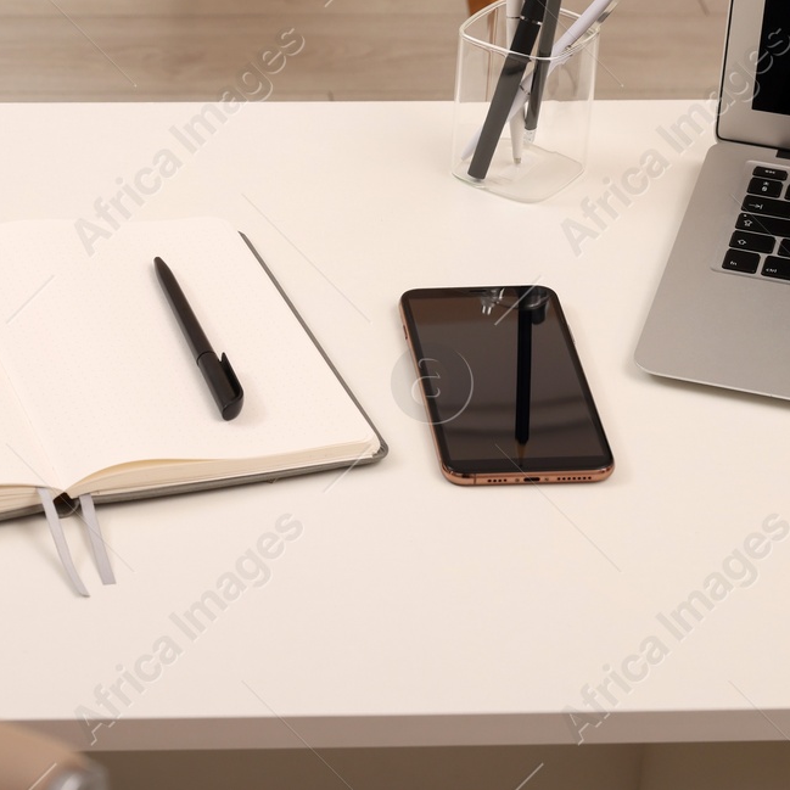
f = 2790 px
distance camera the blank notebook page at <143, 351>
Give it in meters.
Seen from the camera, the blank notebook page at <143, 351> lies at a depth of 1.25 m.

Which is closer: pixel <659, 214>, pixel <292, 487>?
Between pixel <292, 487> and pixel <659, 214>, the nearer to the camera turns out to be pixel <292, 487>.

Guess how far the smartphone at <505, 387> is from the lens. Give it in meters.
From the viewpoint of this photo, the smartphone at <505, 387> is 1.23 m away.

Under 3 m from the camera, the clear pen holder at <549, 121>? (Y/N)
Y

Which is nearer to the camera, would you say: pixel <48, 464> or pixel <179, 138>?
Comparing how far pixel <48, 464> and pixel <179, 138> are from the camera, the nearer is pixel <48, 464>.

